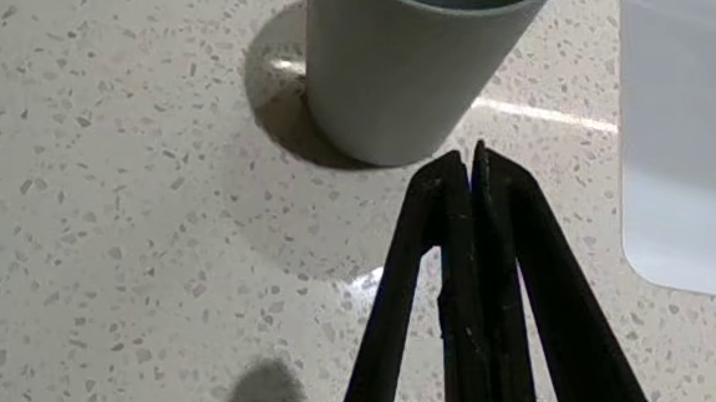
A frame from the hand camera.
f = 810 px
Q: Let me check the distance from the point at 694,346 to the point at 106,284. [mm]
A: 216
Q: is the point at 95,50 behind the point at 125,390 depth-wise
Reply YES or NO.
A: YES
Q: Find the depth of the point at 106,284. [mm]
A: 279
Q: At what distance from the camera does the point at 212,230 appear? [mm]
A: 292
Q: distance from camera to the point at 64,87? [mm]
A: 305
Q: If I'm looking through this camera, how far away is the point at 31,11? [mm]
A: 316
